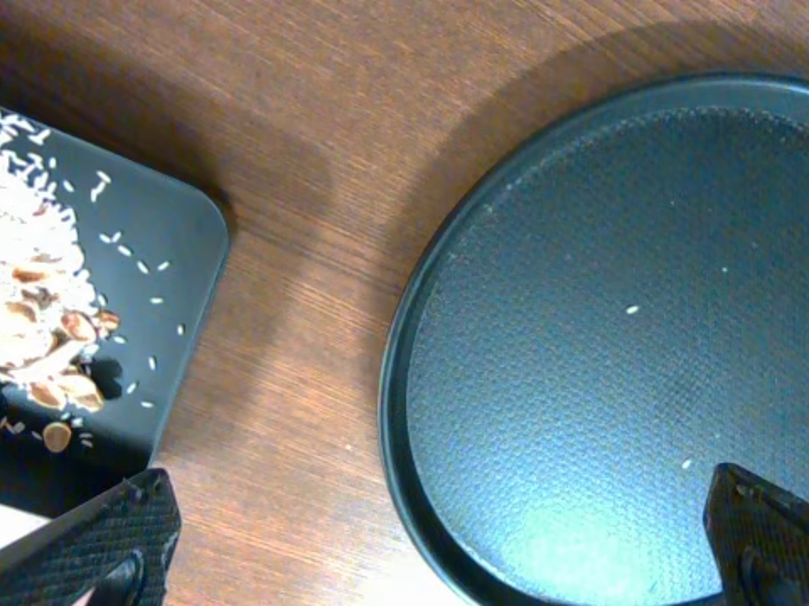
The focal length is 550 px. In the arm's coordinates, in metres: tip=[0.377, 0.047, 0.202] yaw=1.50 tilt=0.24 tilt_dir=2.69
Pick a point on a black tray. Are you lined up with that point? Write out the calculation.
Black tray: at (690, 303)
Where the gripper would land: (411, 279)
Gap right in the picture: about 0.164 m
Gap up in the picture: about -0.018 m
Picture right, in the arm's axes = (cos(yaw), sin(yaw)) = (cos(1.50), sin(1.50)) = (0.071, 0.997)
Picture up, in the arm's axes = (-sin(yaw), cos(yaw)) = (-0.997, 0.071)
Move = gap right * picture right + gap up * picture up = 0.164 * (0.071, 0.997) + (-0.018) * (-0.997, 0.071) = (0.030, 0.162) m
Goal = tip + move = (0.377, 0.047) + (0.030, 0.162) = (0.407, 0.209) m
Distance to move = sqrt(0.030^2 + 0.162^2) = 0.165 m
Lined up (within 0.02 m)? 0.165 >= 0.02, so no
